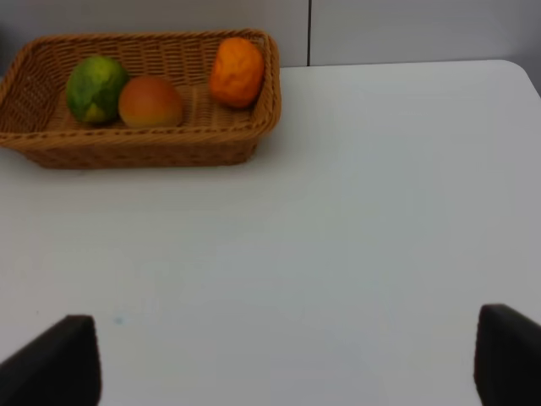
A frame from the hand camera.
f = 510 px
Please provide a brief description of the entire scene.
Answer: A brown woven basket holding three rounded, fruit-like items stands on a plain, pale surface. One of the items is green, while the other two are in orange and reddish tones. Dark, blurred shapes, likely parts of the gripper, appear at the lower left and lower right edges.
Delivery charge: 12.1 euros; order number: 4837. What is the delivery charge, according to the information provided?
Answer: 12.1 euros
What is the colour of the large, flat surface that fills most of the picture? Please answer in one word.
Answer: White
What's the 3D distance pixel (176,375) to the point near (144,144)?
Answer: Around 21.7 cm.
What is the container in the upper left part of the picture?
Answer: A woven basket
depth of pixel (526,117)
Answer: About 57.7 cm.
